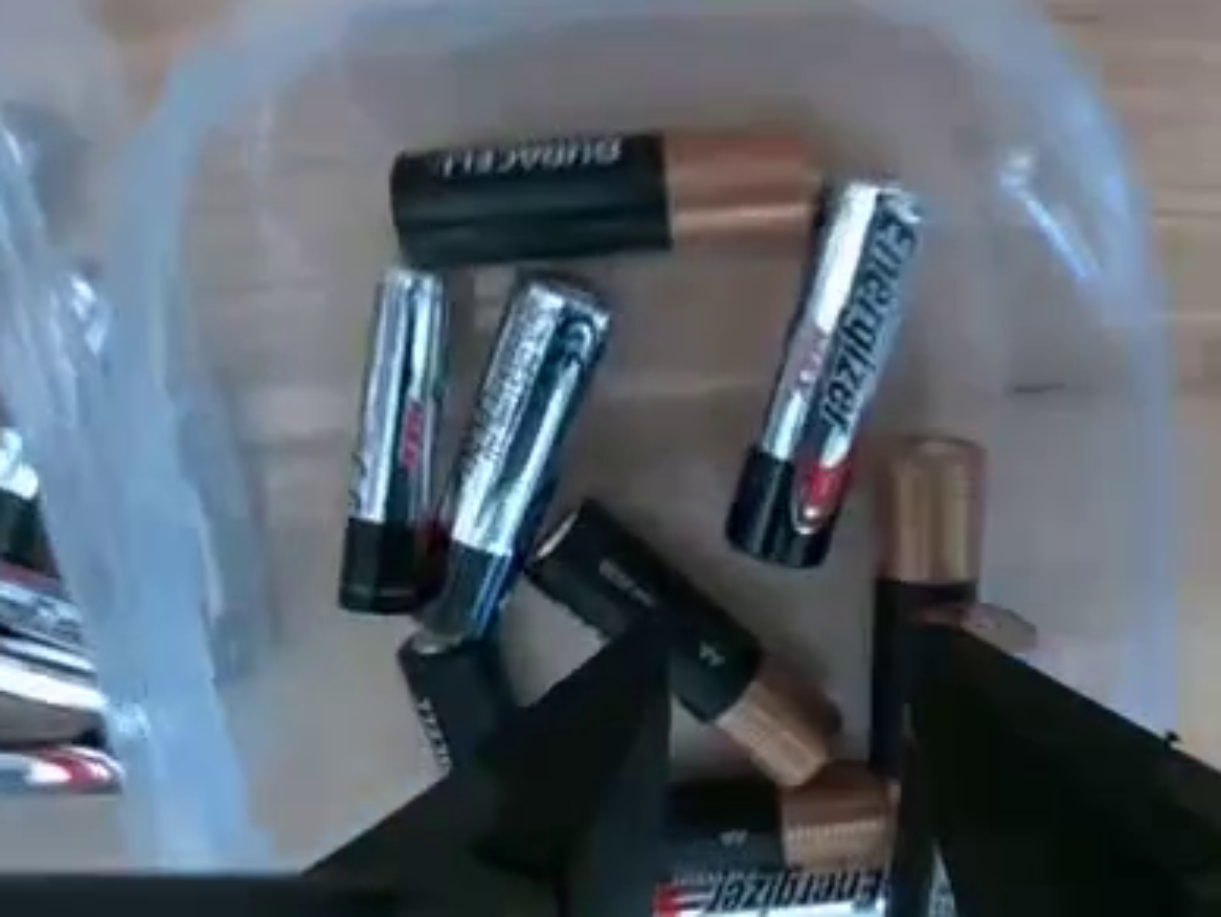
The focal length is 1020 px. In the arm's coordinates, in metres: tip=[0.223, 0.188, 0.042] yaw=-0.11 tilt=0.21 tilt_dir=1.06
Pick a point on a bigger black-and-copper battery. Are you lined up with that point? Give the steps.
Bigger black-and-copper battery: at (601, 193)
Going straight down, the gripper lands at: (757, 588)
Gap right in the image ≈ -0.021 m
Gap up in the image ≈ 0.054 m
Image right, in the arm's axes = (cos(yaw), sin(yaw)) = (cos(-0.11), sin(-0.11)) = (0.994, -0.110)
Image up, in the arm's axes = (-sin(yaw), cos(yaw)) = (0.110, 0.994)
Move = gap right × image right + gap up × image up = -0.021 × (0.994, -0.110) + 0.054 × (0.110, 0.994) = (-0.015, 0.056) m
New position = tip + move = (0.223, 0.188) + (-0.015, 0.056) = (0.208, 0.244) m
Length of the move = √((-0.015)² + 0.056²) = 0.058 m
Lined up (within 0.02 m)? 0.058 ≥ 0.02, so no
